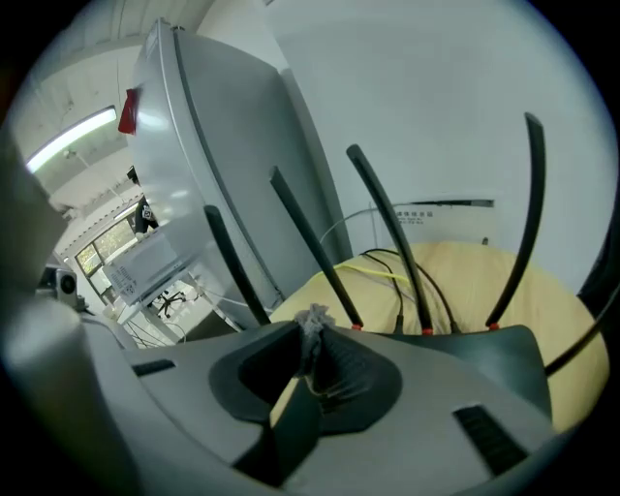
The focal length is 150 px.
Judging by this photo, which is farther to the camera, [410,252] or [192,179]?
[192,179]

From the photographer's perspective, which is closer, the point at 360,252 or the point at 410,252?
the point at 410,252

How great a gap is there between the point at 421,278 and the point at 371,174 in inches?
9.21

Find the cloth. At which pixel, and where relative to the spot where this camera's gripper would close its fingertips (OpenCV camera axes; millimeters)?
(313, 319), offset (10, 1, -5)

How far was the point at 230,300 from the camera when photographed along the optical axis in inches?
17.18

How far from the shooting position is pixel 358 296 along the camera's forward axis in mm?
246

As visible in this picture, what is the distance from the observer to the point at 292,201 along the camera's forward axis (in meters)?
0.11

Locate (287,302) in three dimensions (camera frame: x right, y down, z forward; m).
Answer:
(-0.046, 0.118, 0.293)

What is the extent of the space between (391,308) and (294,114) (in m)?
0.77

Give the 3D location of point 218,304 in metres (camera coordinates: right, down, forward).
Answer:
(-0.431, 0.276, 0.603)

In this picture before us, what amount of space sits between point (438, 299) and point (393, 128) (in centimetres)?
35.7

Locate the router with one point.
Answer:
[494, 355]

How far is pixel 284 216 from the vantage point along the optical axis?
1.387 feet

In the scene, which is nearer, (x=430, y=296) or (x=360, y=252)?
(x=430, y=296)

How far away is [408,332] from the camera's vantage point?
159mm

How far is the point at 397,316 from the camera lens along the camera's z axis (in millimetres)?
169

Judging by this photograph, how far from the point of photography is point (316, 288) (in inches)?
11.96

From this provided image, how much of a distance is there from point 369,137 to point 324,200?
40.4 centimetres

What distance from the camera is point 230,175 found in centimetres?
26.4
